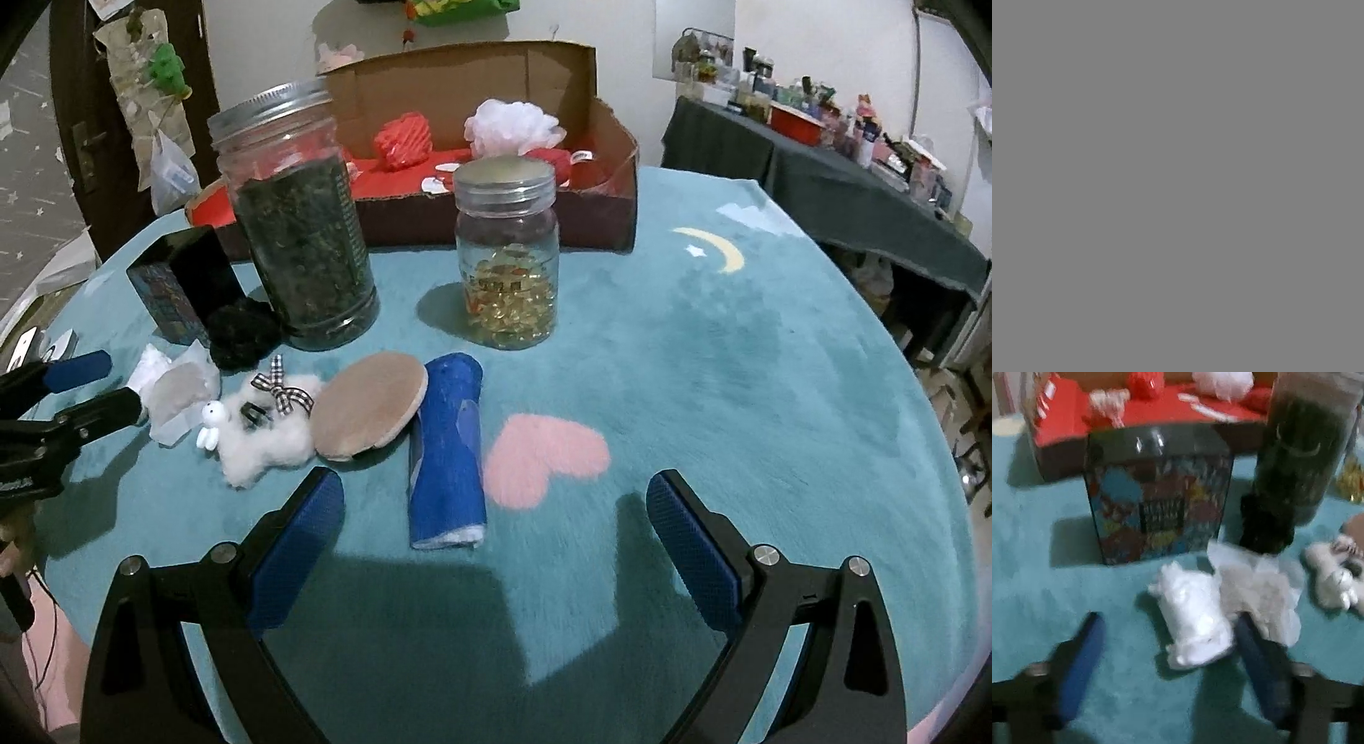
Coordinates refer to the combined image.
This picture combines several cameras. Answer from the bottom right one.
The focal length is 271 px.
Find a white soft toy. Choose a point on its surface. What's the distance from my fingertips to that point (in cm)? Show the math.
Where the fingertips would meet: at (1168, 618), depth ≈ 13.1 cm
White soft toy: at (1198, 625), depth ≈ 10.9 cm
Ahead = object depth − fingertip depth = 10.9 − 13.1 = -2.2 cm
Right of the fingertips ≈ 1.2 cm
Down from the fingertips ≈ -0.3 cm
Total distance = √(ahead² + right² + down²) = √((-2.2)² + 1.2² + (-0.3)²) = 2.5 cm
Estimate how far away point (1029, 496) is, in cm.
19.4
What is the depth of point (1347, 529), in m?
0.171
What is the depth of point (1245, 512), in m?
0.157
